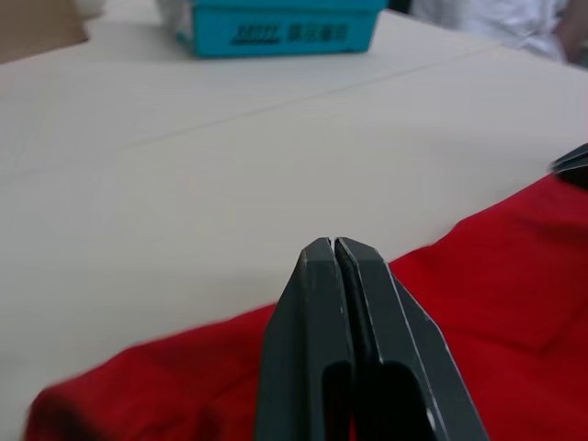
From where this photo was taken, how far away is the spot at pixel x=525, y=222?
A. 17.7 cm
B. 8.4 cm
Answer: A
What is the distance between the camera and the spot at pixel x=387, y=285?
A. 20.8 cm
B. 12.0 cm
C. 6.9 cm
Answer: C
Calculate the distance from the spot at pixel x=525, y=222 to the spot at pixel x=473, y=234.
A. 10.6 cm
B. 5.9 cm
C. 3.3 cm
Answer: C
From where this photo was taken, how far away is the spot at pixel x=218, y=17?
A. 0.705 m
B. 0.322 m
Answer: B
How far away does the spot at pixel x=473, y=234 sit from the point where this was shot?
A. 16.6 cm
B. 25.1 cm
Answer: A
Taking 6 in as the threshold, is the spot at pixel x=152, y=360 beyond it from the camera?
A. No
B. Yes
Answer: A
